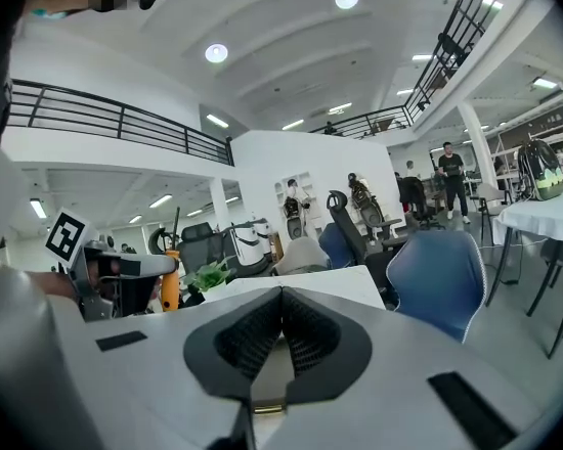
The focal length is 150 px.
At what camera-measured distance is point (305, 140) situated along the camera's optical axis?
128.56 inches

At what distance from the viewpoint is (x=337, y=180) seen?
10.163ft

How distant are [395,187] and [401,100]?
463.4cm

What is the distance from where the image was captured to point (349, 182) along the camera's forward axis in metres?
2.947

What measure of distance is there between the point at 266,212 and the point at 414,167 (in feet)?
15.089

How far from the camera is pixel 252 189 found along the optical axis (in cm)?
392.4

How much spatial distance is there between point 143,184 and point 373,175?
525.0cm

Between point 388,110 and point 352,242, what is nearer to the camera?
point 352,242

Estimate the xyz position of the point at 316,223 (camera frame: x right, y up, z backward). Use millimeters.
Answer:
(778, 30, -3351)

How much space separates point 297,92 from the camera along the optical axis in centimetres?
433.2

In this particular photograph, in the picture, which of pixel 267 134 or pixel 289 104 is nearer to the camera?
pixel 267 134

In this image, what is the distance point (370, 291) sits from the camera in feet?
1.402

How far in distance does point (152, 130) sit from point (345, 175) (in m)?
4.066

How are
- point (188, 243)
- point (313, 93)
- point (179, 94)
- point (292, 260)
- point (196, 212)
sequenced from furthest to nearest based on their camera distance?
point (196, 212)
point (313, 93)
point (179, 94)
point (188, 243)
point (292, 260)

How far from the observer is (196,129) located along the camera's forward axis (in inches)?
129.03

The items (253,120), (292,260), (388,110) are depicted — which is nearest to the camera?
(292,260)

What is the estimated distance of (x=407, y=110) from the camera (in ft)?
9.723

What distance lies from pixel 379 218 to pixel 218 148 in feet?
14.212

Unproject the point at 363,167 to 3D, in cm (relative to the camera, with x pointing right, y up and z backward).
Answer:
(173.3, 120.2, -287.5)

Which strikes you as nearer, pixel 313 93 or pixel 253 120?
pixel 313 93

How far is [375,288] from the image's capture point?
432 mm

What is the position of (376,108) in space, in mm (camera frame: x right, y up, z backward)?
(3714, 4514, -4523)

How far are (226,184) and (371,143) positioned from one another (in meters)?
3.823
